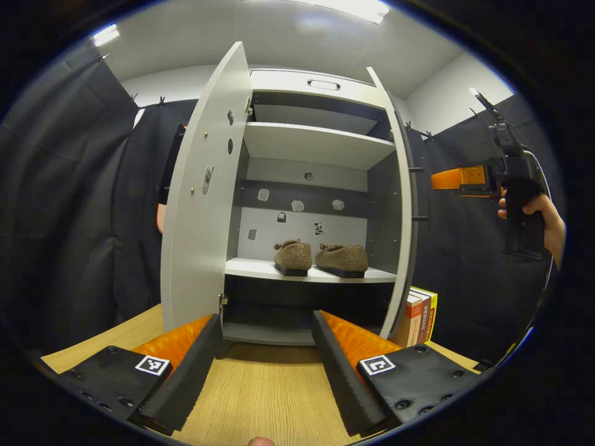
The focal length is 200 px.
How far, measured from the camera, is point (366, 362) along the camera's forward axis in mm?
70

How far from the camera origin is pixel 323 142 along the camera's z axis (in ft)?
1.985

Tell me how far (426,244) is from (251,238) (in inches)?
36.51

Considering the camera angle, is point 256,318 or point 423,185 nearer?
point 256,318

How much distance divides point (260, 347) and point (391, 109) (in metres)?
1.112

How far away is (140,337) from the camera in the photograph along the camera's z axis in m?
0.432

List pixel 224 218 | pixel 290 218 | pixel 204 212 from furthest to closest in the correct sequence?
pixel 290 218 > pixel 224 218 > pixel 204 212

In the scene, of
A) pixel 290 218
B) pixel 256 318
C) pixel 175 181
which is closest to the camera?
pixel 175 181

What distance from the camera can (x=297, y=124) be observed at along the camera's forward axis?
2.438 feet

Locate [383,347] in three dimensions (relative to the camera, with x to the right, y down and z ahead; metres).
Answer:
(0.056, 0.083, 0.090)

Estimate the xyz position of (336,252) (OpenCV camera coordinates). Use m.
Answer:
(0.101, 0.085, 0.500)

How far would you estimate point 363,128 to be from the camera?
71.3 cm

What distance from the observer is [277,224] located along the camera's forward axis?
2.522 ft

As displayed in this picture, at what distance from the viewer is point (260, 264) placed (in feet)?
1.994

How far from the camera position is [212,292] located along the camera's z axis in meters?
0.374

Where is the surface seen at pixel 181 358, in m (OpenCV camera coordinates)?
(-0.059, 0.085, 0.069)

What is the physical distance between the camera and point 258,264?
1.973ft

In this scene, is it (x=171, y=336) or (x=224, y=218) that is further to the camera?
(x=224, y=218)

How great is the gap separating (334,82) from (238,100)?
405 millimetres

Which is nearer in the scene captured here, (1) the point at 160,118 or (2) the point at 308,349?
(2) the point at 308,349

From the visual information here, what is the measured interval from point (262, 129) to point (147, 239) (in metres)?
0.853

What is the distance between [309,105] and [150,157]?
2.895ft

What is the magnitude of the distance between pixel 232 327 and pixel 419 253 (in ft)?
3.243
